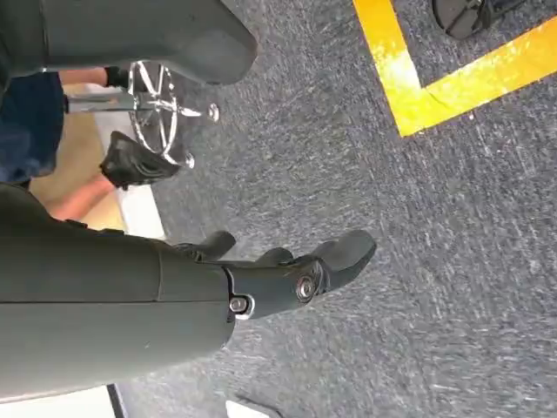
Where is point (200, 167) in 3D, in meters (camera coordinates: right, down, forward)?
(-0.230, -0.122, 1.108)

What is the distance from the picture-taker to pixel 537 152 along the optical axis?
0.503 meters

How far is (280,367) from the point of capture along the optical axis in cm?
105.3

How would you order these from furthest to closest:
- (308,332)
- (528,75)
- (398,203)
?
(308,332) → (398,203) → (528,75)

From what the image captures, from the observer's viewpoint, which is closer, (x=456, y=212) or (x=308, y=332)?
(x=456, y=212)

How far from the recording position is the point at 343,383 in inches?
34.84

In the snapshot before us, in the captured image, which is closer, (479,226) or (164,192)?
(479,226)

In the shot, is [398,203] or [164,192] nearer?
[398,203]

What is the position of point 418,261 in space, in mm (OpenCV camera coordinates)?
(247, 94, 673)

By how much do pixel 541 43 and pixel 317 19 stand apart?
0.373 meters

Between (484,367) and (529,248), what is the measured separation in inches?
8.94

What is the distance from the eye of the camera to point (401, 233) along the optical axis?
2.240 feet

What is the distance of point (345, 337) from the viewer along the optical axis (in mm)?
845

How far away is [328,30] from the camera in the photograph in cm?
69.2

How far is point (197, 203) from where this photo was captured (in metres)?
1.167

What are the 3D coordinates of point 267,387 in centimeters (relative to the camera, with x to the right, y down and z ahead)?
(-3.3, 53.9, 112.6)

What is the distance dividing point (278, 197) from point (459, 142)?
1.416ft

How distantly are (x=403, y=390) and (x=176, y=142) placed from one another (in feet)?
2.993

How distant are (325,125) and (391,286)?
0.336 m

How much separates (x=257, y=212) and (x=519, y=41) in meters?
0.645

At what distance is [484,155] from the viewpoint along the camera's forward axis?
55.2cm

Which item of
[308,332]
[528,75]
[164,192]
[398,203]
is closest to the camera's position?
[528,75]

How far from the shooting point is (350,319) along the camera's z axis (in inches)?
32.44
